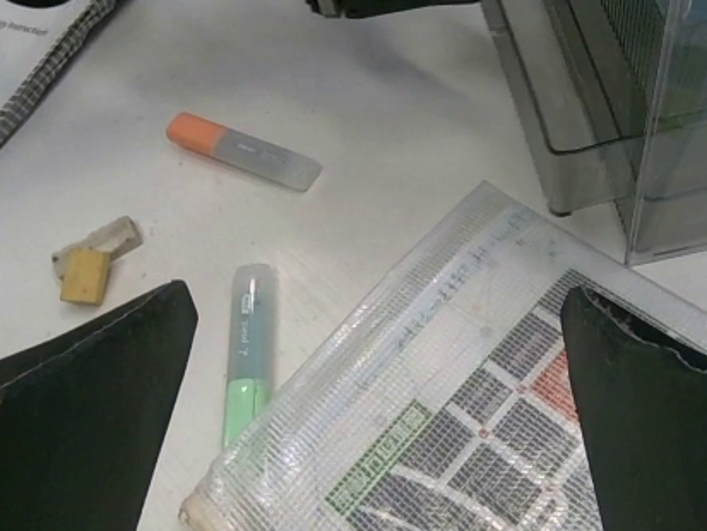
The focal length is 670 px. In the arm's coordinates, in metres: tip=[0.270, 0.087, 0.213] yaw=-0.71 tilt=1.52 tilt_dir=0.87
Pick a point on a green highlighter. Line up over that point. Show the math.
Green highlighter: at (254, 281)
Where the gripper would land: (456, 510)
Offset right in the picture ≈ -0.116 m
Offset up in the picture ≈ 0.135 m
Picture right, in the arm's axes = (cos(yaw), sin(yaw)) = (cos(-0.71), sin(-0.71)) = (0.758, -0.652)
Picture up, in the arm's axes = (-sin(yaw), cos(yaw)) = (0.652, 0.758)
Move = offset right × picture right + offset up × picture up = -0.116 × (0.758, -0.652) + 0.135 × (0.652, 0.758) = (0.000, 0.178) m
Target = tip + move = (0.270, 0.087) + (0.000, 0.178) = (0.270, 0.265) m
Length of the move = √(0.000² + 0.178²) = 0.178 m
Already lined up (within 0.02 m)? 0.178 ≥ 0.02, so no
